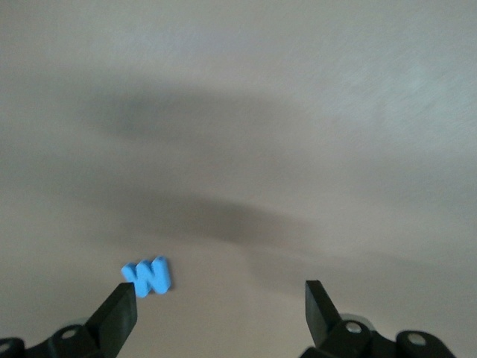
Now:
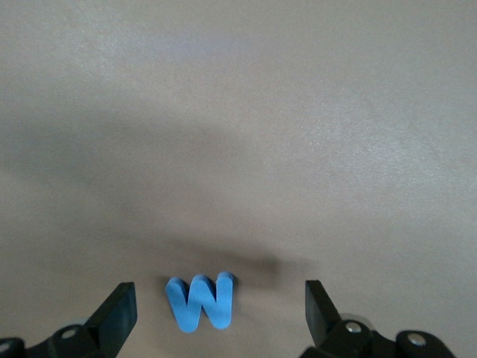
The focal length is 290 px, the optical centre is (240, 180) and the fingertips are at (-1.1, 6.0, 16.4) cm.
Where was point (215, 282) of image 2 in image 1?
[151, 263]
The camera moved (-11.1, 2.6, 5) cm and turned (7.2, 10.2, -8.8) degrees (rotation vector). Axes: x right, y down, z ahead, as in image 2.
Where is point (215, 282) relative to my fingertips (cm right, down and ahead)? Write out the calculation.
Same point in image 1: (151, 263)
Lens distortion: small
Without the rotation = (151, 263) rotated by (-7.2, -10.2, 8.8) degrees = (68, 292)
Parallax in x = 68 − 215 = -147 px
Pixels from centre = 68 − 240 = -172 px
Depth = (focal length × move right − pixels from centre × move ahead) / parallax = (290 × (-11.1) − (-172) × 5) / (-147) = (-3219 − (-860)) / (-147) = -2359 / (-147) = 16.0 cm
Right of the camera = (x − centre x) × depth / focal length = (215 − 240) × 16.0 / 290 = -1.4 cm
Down from the camera = (y − centre y) × depth / focal length = (282 − 180) × 16.0 / 290 = 5.6 cm
Offset = (right, down, depth) − fingertips = (-1.4, 5.6, 16.0) − (-1.1, 6.0, 16.4) = (-0.3, -0.4, -0.4) cm
Would closing now pinch that exact spot? yes
